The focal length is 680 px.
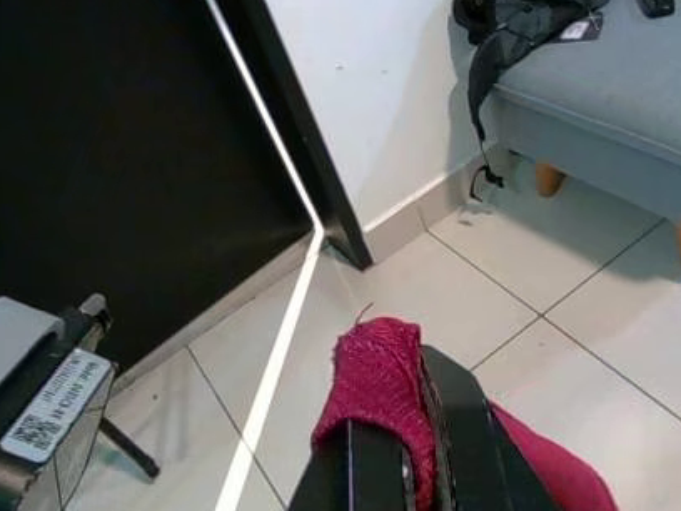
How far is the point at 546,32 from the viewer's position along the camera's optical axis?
107.4 centimetres

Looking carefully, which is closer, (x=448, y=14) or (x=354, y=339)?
(x=354, y=339)

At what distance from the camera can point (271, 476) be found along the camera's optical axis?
3.789ft

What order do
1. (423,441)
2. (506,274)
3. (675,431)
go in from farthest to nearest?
1. (506,274)
2. (675,431)
3. (423,441)

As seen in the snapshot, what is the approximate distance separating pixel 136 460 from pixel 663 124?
3.196 feet

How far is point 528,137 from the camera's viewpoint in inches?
45.63

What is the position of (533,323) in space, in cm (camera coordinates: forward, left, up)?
(115.6, -33.0, -11.6)

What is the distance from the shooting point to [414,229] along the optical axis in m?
1.376

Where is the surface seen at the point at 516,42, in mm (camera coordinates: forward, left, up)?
(1076, -278, 335)

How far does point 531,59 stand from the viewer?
1.076 meters

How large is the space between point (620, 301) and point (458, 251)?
12.55 inches

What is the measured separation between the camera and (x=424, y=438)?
0.078 metres

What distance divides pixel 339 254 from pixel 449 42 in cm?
47.8

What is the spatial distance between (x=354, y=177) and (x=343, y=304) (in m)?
0.253

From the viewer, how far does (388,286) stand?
4.360ft

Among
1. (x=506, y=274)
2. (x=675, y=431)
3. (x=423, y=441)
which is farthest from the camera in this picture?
(x=506, y=274)

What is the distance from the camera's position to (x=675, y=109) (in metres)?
0.903

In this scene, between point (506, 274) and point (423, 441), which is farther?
point (506, 274)

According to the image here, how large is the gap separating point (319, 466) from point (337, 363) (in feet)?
0.056

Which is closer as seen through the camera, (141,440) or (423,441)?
(423,441)

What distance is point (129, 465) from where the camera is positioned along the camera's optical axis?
4.106 feet

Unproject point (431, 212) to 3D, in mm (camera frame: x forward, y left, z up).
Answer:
(1373, -184, 86)

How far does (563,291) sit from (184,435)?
2.414 ft
